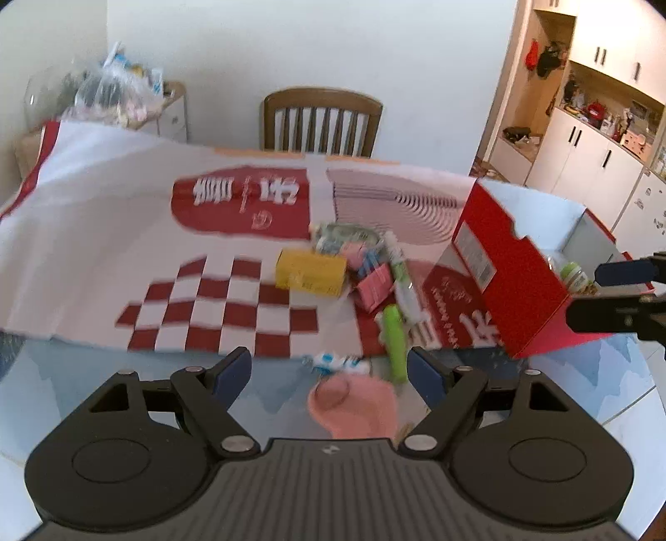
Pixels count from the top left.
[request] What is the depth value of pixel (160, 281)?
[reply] 313 mm
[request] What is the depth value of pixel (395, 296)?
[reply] 343 mm
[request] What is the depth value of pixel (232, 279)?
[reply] 324 mm
